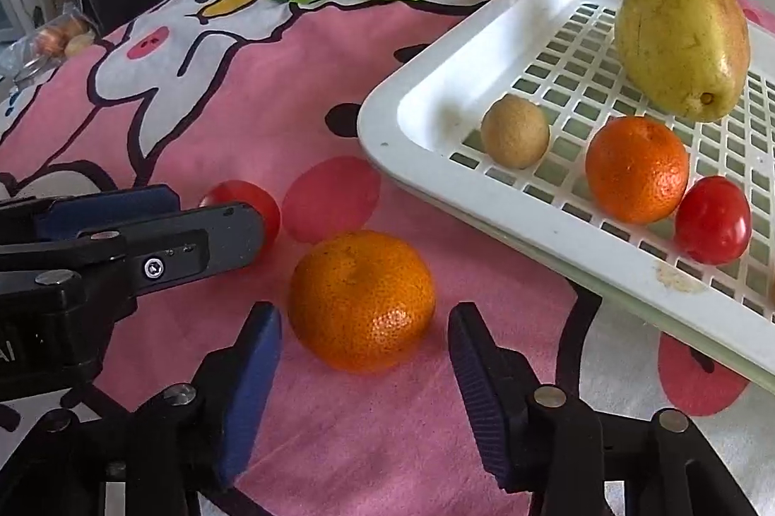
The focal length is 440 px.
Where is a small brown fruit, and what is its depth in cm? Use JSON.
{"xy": [513, 126], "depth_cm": 13.8}
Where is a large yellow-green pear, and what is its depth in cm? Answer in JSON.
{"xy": [679, 27], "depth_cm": 12.9}
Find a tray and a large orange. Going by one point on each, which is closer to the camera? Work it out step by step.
Tray: pixel (541, 43), depth ≈ 21.1 cm
Large orange: pixel (361, 295), depth ≈ 10.7 cm
Comparison: 10.7 < 21.1
Answer: large orange
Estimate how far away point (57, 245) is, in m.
0.079
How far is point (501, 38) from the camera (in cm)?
18.9
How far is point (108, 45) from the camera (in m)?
0.292
